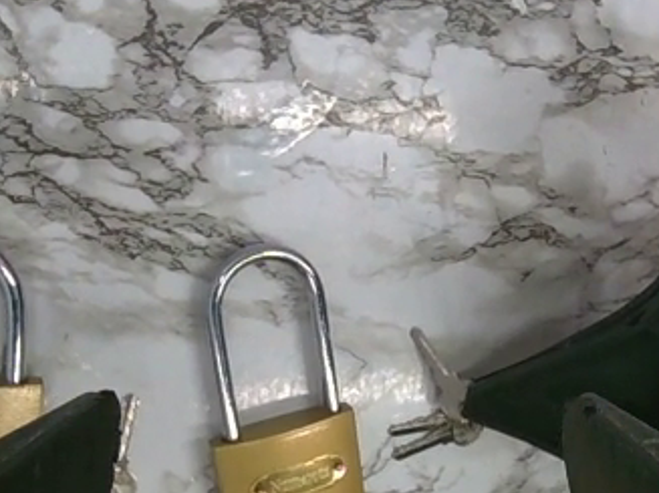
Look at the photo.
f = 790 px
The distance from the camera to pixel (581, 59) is 34 cm.
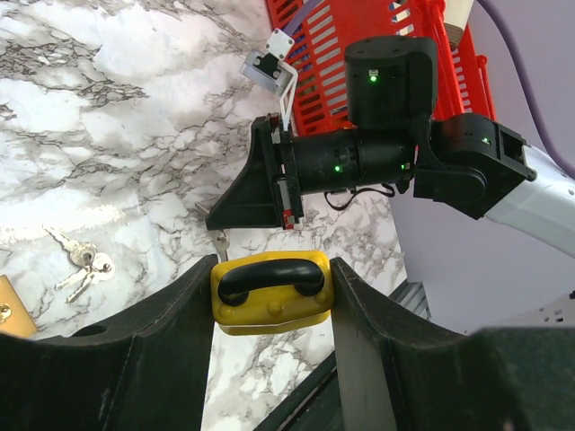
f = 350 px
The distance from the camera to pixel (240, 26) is 49 cm.
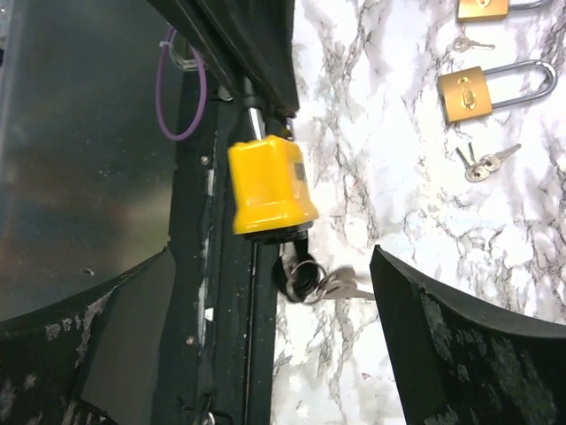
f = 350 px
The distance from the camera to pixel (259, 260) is 44 cm.
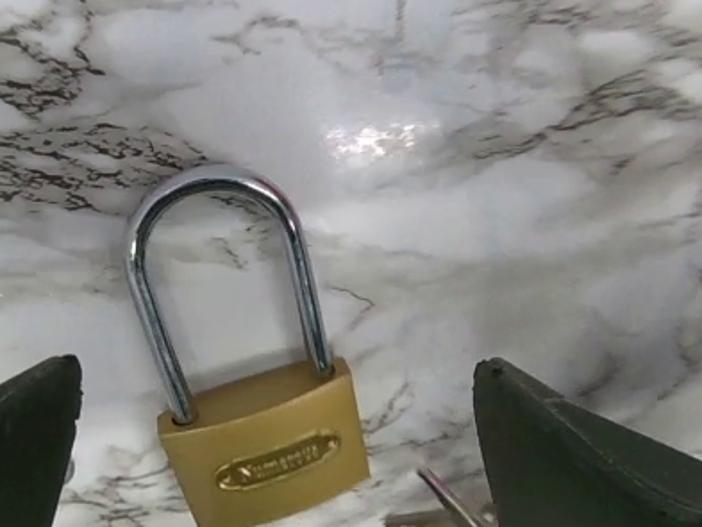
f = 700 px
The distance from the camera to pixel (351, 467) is 22 cm.
